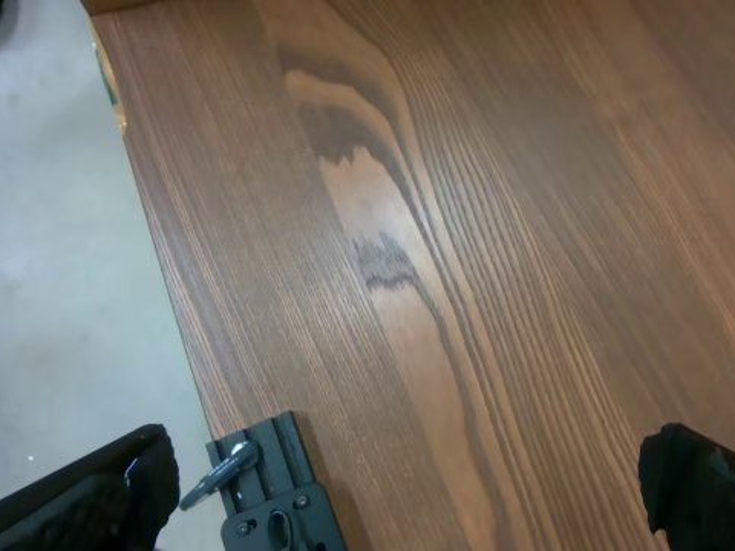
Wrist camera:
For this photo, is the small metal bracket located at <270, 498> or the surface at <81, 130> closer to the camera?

small metal bracket located at <270, 498>

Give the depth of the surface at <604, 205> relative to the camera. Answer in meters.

0.429

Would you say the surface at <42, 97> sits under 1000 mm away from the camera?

yes

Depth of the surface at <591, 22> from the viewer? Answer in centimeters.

49.5

